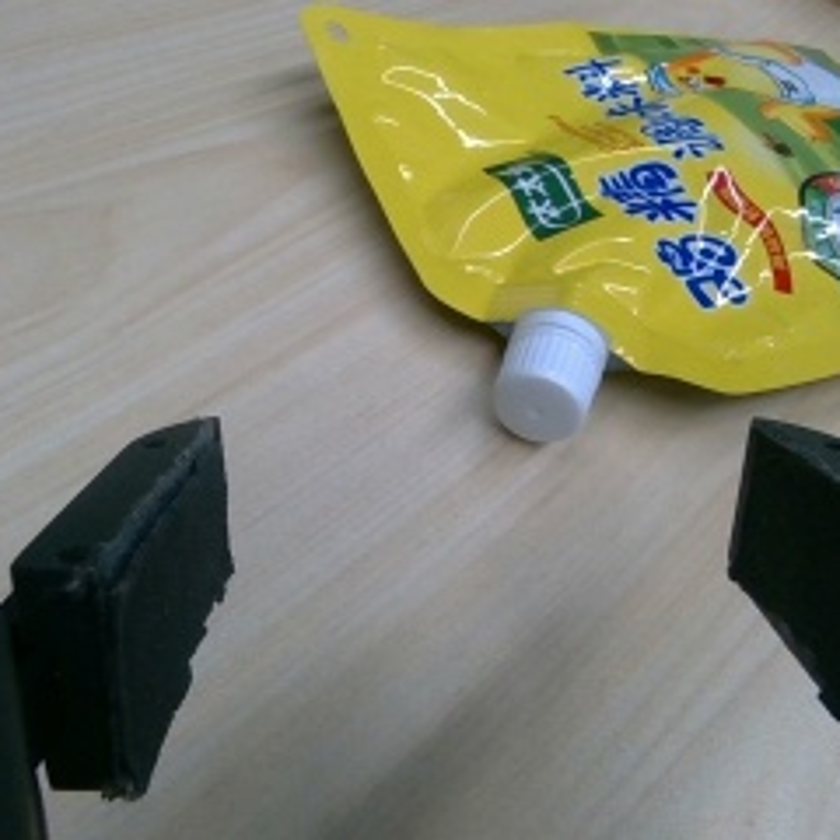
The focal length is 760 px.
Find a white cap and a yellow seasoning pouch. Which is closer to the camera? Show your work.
White cap: pixel (554, 369), depth ≈ 15.0 cm
Yellow seasoning pouch: pixel (666, 201), depth ≈ 19.6 cm
Depths: 15.0 < 19.6
Answer: white cap
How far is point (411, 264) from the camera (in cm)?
19.2
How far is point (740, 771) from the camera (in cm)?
13.0
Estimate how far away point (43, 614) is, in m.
0.065
